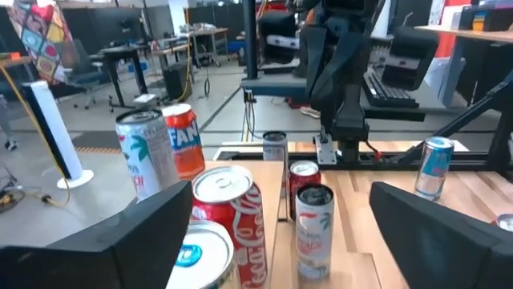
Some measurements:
Prompt: Suppose we store range-from-camera for the red Zero can at (x=227, y=204) and the pale can at (x=314, y=197). Which gets the maximum of the two ranges, the pale can at (x=314, y=197) or the red Zero can at (x=227, y=204)?
Response: the pale can

Prompt: If the arm slides the pale can at (x=314, y=197) to the right in the image, does that move it toward or away from the red Zero can at (x=227, y=204)?
Response: away from

Prompt: Suppose the red Zero can at (x=227, y=204) and the pale can at (x=314, y=197) trade spots. Would the red Zero can at (x=227, y=204) then be the one farther right in the image?
Response: yes

Prompt: A laser rangefinder at the camera fires one pulse that strikes both the pale can at (x=314, y=197) and the red Zero can at (x=227, y=204). Does the reflection off the pale can at (x=314, y=197) come back later?
Response: yes

